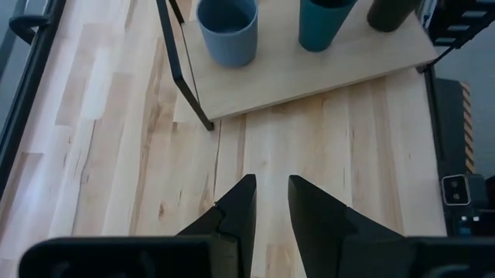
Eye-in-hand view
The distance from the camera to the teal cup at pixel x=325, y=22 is 350 millimetres.
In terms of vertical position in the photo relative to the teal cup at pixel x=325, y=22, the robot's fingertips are further down.
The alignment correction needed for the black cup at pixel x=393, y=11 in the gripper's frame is 216 millimetres to the right and 115 millimetres up.
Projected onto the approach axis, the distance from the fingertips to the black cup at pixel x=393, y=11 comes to 343 millimetres.
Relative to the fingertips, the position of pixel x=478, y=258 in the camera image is lower.
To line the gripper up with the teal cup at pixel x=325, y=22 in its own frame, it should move 95 millimetres to the right and 93 millimetres up.
